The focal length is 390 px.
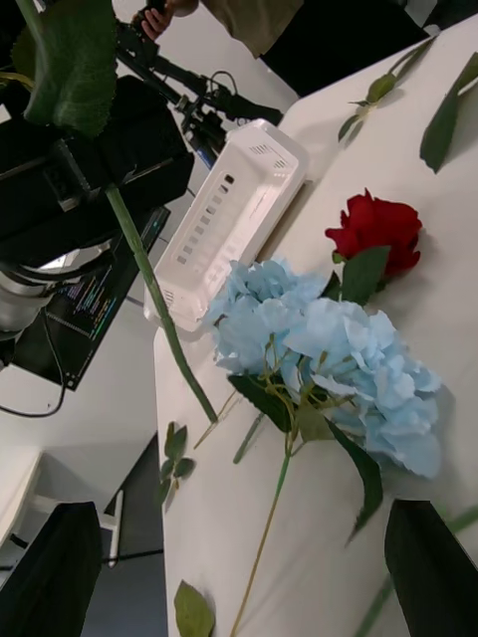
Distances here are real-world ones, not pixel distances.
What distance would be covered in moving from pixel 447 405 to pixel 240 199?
67.9cm

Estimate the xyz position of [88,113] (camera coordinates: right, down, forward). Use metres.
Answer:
(-0.056, -0.079, 0.148)

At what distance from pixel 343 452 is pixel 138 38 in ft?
3.24

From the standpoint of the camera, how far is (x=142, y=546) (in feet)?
7.63

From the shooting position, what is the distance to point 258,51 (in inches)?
52.22

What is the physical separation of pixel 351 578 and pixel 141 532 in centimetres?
254.7

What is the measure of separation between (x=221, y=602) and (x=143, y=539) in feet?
7.68

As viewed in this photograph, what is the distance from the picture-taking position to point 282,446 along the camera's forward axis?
0.38 m

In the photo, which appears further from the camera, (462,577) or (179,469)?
(179,469)

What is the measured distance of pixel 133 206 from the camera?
21.2cm

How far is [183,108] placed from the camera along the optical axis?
105.7 centimetres

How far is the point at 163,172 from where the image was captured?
0.21 metres

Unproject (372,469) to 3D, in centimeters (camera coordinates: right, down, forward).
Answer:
(8.2, 8.8, 23.0)

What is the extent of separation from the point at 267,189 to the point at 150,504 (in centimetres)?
232.7

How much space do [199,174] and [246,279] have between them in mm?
1933

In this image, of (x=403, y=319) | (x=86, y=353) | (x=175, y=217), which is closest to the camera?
(x=403, y=319)

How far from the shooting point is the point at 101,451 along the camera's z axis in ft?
9.60

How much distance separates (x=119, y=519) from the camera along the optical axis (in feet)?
9.37

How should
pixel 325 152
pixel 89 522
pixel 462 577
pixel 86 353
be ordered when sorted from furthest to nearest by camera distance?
pixel 86 353 > pixel 325 152 > pixel 89 522 > pixel 462 577

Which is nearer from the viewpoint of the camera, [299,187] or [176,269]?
[299,187]

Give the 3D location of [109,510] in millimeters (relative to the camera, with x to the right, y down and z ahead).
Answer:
(-1006, 1534, 3130)

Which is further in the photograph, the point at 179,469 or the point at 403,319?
the point at 179,469

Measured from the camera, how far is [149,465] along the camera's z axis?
2.84 metres
